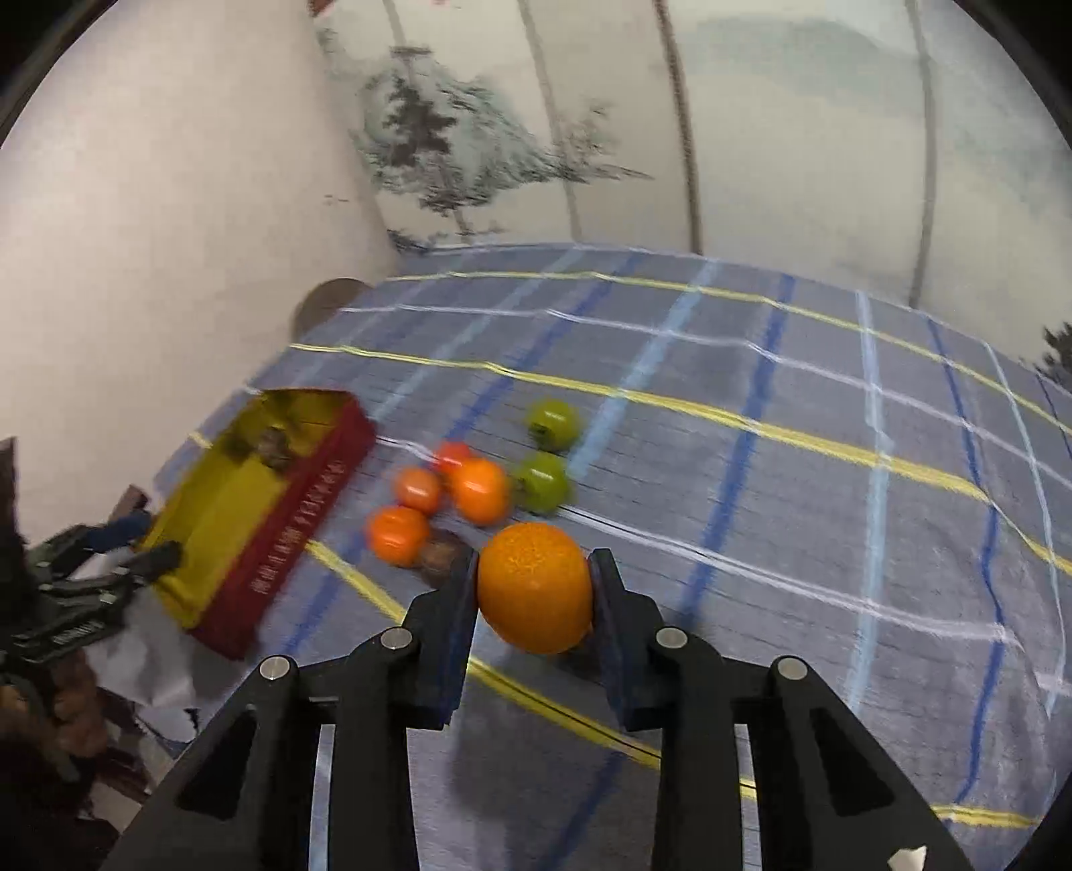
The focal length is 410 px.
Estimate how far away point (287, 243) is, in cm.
133.7
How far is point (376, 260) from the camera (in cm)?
168.3
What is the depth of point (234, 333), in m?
1.30
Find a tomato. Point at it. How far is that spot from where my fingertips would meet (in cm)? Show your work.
Where the fingertips would meet: pixel (537, 568), depth ~ 12.9 cm
Tomato: pixel (419, 488), depth ~ 25.6 cm
Ahead = object depth - fingertip depth = 25.6 - 12.9 = 12.7 cm
Right of the fingertips ~ -7.4 cm
Down from the fingertips ~ -1.5 cm
Total distance = sqrt(ahead**2 + right**2 + down**2) = sqrt(12.7**2 + (-7.4)**2 + (-1.5)**2) = 14.8 cm
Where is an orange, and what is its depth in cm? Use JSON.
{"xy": [534, 585], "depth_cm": 10.1}
